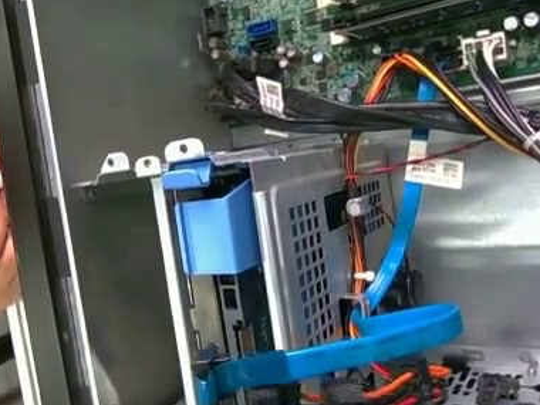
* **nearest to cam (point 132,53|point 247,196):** point 247,196
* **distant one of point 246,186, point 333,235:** point 333,235
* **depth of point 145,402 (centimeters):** 26.2
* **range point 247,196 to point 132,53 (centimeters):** 12.3
